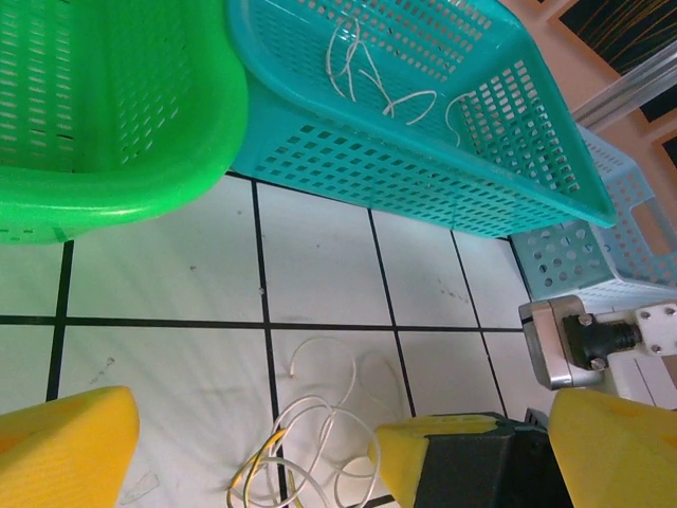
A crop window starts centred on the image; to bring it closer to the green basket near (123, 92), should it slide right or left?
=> Left
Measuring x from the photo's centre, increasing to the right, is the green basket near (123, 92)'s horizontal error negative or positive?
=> Negative
